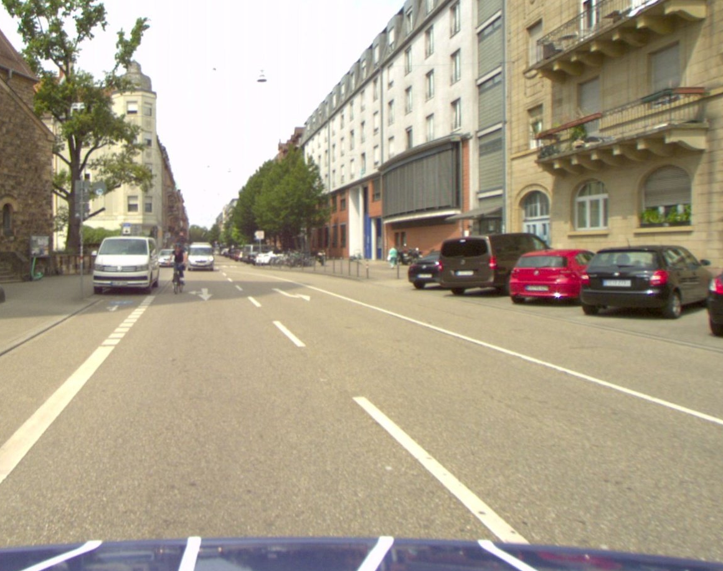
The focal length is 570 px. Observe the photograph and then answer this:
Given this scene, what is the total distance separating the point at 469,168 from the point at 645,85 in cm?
1270

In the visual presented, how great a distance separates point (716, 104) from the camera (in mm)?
18760

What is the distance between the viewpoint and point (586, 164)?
74.4 feet

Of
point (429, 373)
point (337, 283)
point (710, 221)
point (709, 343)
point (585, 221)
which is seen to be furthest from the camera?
point (337, 283)

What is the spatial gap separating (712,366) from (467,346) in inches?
125

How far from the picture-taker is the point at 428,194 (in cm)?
3641

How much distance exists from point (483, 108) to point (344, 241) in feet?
94.3

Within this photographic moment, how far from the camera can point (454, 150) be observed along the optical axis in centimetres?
3396

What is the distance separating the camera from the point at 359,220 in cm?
5737

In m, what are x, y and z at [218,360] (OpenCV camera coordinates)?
(-2.14, 1.10, 8.13)

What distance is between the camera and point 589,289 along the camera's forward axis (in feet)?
46.7

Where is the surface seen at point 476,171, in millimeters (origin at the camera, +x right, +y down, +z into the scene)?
(5452, -6106, 32850)

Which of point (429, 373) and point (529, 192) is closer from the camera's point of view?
point (429, 373)

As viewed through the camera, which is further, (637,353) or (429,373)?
(637,353)

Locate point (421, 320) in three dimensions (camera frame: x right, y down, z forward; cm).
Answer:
(114, 78, 1405)

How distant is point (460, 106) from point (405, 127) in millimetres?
8226

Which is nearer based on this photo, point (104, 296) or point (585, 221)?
point (104, 296)

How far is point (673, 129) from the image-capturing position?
18.7 meters

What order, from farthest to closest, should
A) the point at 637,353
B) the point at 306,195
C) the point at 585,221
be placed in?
1. the point at 306,195
2. the point at 585,221
3. the point at 637,353

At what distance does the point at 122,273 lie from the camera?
54.2 feet

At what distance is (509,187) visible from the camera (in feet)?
97.2

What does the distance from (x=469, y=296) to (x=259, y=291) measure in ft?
23.3

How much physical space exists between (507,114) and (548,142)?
359 cm
